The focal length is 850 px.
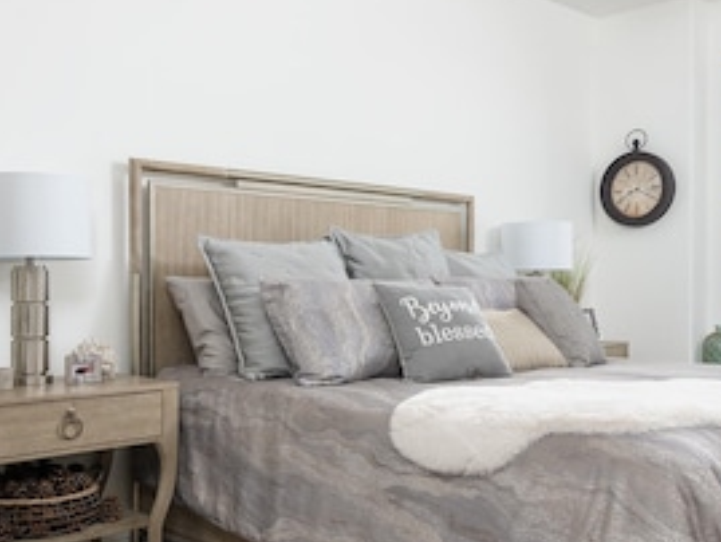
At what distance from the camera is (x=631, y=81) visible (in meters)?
5.17

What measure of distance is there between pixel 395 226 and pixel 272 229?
72 centimetres

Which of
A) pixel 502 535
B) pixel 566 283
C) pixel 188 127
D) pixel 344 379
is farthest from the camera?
pixel 566 283

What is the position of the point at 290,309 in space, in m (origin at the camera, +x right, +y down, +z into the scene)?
(-0.22, 0.12, 2.67)

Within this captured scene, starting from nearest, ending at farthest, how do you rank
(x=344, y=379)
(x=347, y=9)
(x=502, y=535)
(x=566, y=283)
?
1. (x=502, y=535)
2. (x=344, y=379)
3. (x=347, y=9)
4. (x=566, y=283)

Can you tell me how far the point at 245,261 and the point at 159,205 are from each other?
1.48 feet

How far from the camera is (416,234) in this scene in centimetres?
367

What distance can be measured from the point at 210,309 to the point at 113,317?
0.37 meters

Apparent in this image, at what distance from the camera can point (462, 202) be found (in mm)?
4338

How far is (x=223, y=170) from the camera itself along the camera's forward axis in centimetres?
330

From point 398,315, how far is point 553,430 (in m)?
1.01

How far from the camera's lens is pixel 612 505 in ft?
5.38

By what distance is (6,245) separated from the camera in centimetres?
237

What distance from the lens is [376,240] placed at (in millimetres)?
3376

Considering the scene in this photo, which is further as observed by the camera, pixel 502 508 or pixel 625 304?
pixel 625 304

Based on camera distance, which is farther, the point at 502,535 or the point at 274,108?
the point at 274,108

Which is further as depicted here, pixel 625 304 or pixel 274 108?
pixel 625 304

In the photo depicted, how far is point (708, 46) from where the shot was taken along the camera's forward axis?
502 centimetres

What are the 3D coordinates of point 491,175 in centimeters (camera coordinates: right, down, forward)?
(70, -51, 461)

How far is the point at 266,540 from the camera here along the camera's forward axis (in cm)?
236

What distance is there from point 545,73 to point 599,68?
55 cm

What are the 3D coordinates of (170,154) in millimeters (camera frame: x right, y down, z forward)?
(-721, -439, 3180)

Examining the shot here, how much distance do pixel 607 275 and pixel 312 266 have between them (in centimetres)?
279
